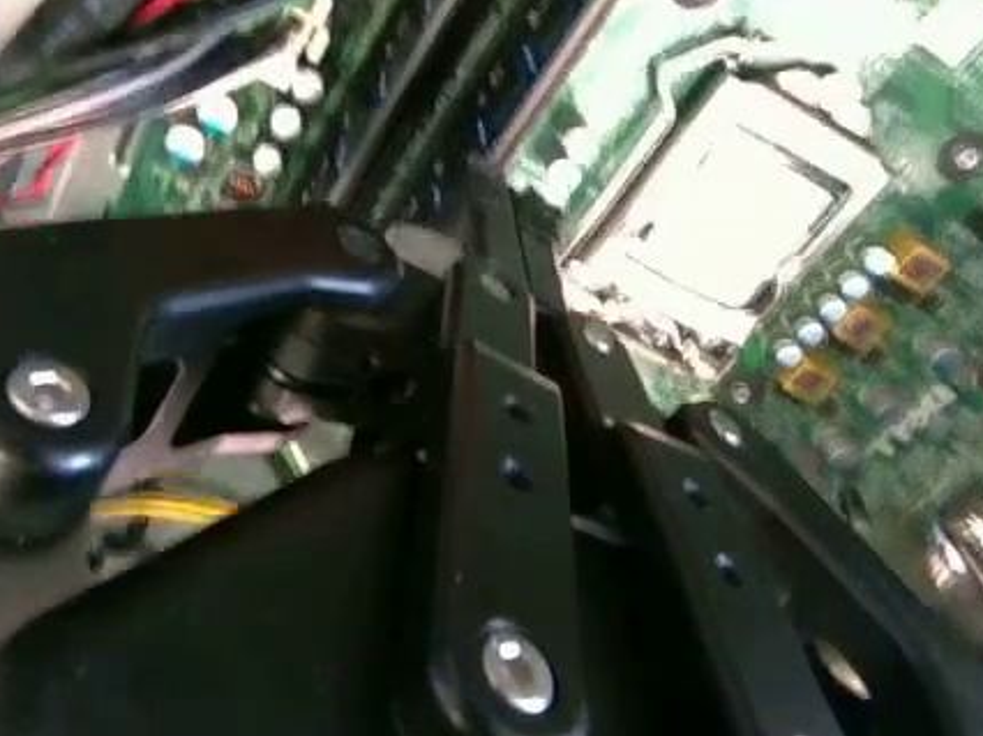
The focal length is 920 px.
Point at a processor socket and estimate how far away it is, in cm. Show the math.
Pixel: (702, 229)
Opposite edges: (622, 320), (814, 111)
Apparent span = sqrt((814 - 622)^2 + (320 - 111)^2) = 284 px
Physical span: about 6.0 cm
Depth = focal length * physical span / apparent span = 920 * 6.0 / 284 = 19.4 cm
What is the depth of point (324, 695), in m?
0.062
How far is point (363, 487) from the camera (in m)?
0.083
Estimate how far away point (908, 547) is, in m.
0.261
